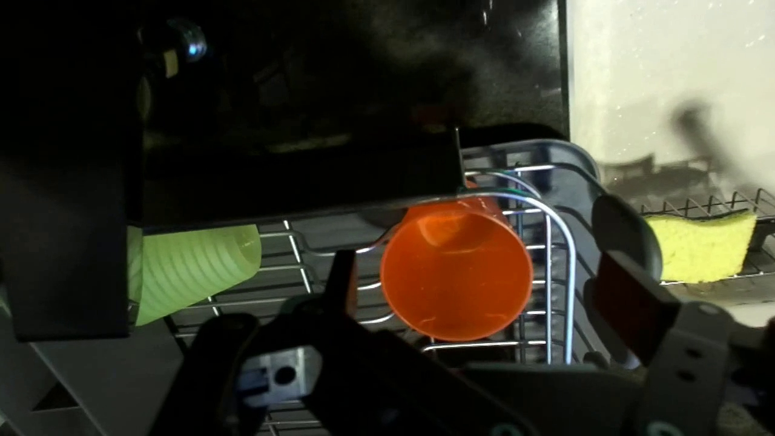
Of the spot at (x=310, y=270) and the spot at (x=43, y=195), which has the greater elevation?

the spot at (x=43, y=195)

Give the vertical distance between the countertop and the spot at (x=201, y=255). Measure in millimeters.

about 102mm

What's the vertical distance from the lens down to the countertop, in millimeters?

about 318mm

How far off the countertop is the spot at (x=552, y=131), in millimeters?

about 0mm

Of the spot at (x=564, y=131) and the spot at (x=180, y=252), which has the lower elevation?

the spot at (x=564, y=131)

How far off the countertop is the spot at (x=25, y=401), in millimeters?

about 143mm

